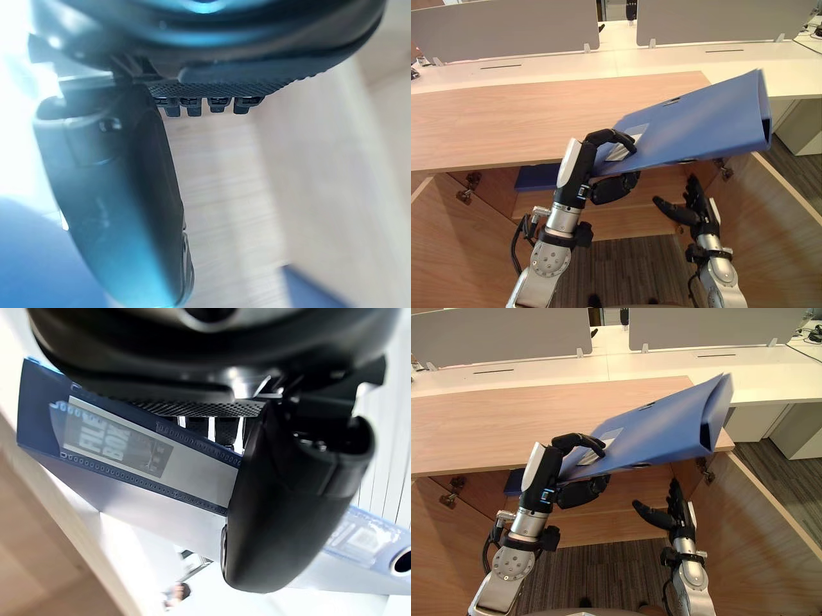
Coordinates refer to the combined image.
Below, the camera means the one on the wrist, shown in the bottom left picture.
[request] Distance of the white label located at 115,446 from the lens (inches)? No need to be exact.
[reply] roughly 3 inches
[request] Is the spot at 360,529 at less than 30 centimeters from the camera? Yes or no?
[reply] yes
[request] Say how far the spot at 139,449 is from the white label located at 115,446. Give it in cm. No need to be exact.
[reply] roughly 1 centimeter
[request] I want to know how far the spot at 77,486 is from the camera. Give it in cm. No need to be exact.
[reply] roughly 11 centimeters
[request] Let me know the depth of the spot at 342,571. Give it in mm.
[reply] roughly 144 millimeters
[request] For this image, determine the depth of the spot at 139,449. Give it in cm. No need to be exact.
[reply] roughly 8 centimeters
